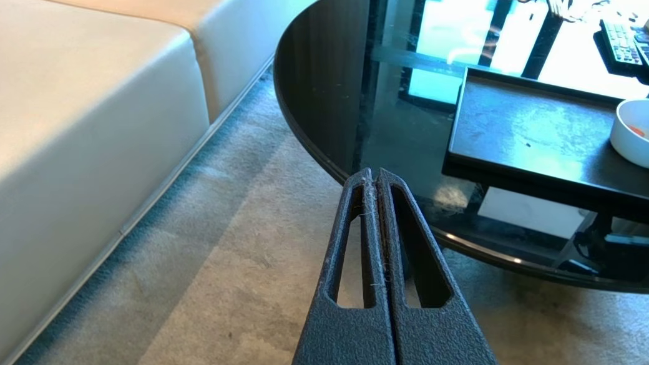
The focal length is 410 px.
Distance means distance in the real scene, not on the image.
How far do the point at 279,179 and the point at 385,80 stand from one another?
1.776ft

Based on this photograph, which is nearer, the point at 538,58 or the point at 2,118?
the point at 2,118

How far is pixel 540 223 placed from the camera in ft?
1.617

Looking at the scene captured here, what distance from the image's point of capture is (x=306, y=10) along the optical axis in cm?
89.1

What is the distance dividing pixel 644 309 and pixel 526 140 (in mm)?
618

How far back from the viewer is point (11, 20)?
2.928 ft

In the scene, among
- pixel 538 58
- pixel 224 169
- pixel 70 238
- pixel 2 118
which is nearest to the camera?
pixel 2 118

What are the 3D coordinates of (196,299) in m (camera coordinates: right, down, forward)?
(-0.281, 0.260, 0.891)

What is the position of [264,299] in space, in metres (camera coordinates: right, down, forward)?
(-0.133, 0.260, 0.894)

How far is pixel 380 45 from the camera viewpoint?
31.59 inches

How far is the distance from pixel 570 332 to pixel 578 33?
0.647 meters

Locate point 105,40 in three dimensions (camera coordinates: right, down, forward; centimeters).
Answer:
(-43.7, -28.2, 84.2)

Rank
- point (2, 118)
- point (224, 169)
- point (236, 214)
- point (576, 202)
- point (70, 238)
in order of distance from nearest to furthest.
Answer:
point (576, 202)
point (2, 118)
point (70, 238)
point (236, 214)
point (224, 169)

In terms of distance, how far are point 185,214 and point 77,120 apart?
0.450 metres

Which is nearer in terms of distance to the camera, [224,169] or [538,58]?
[538,58]

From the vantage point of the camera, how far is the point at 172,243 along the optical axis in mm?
1005

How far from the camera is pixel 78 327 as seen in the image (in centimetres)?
83.7

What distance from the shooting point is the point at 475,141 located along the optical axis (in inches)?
23.39

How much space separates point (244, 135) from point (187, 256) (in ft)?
1.549

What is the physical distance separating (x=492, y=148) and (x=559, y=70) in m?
0.308

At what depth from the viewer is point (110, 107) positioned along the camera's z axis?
28.58 inches

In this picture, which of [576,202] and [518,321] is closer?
[576,202]

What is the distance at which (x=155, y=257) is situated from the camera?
0.971m
